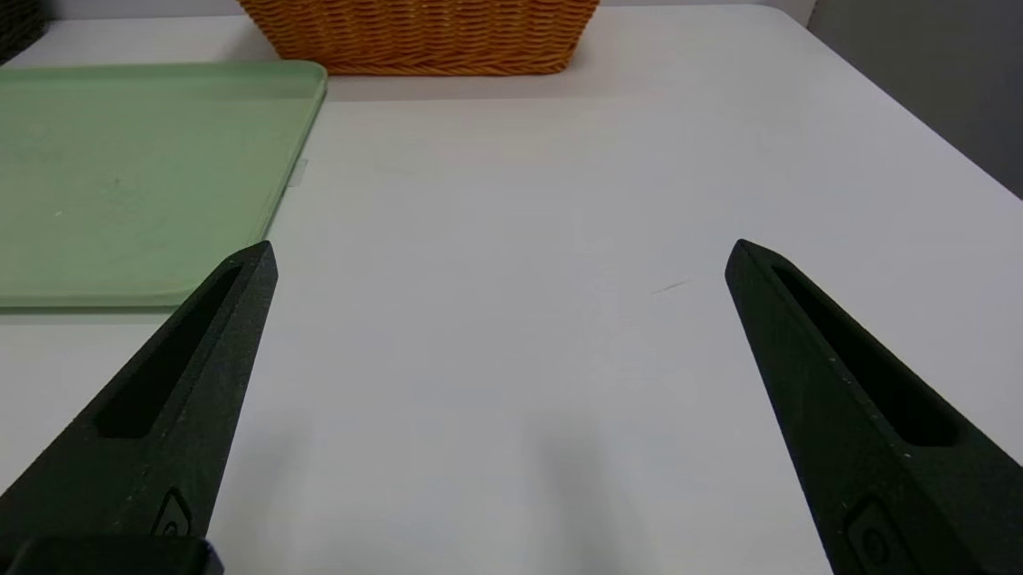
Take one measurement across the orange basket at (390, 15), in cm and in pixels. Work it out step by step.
Real size: about 24.3 cm
Opposite edges: (250, 15), (591, 15)
Size in the image = 591 - 250 = 341 px
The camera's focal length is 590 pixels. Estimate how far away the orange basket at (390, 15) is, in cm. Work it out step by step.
Depth = focal length * real size / size in the image = 590 * 24.3 / 341 = 42.0 cm
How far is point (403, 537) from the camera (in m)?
0.189
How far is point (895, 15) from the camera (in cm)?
59.1
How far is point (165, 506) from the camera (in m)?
0.071
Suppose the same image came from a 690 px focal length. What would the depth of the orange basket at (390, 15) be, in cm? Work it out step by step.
Depth = focal length * real size / size in the image = 690 * 24.3 / 341 = 49.2 cm
